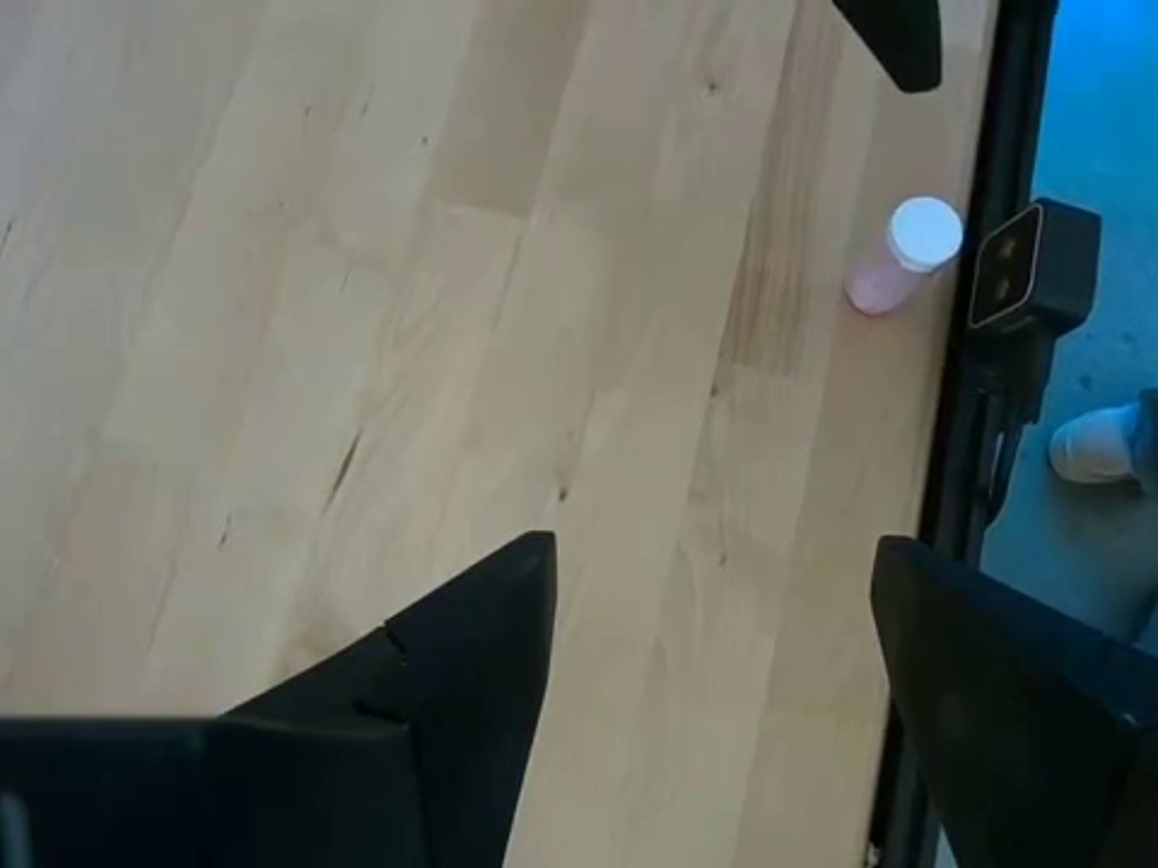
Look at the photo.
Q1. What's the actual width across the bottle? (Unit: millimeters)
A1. 21

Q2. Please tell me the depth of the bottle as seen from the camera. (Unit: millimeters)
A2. 282

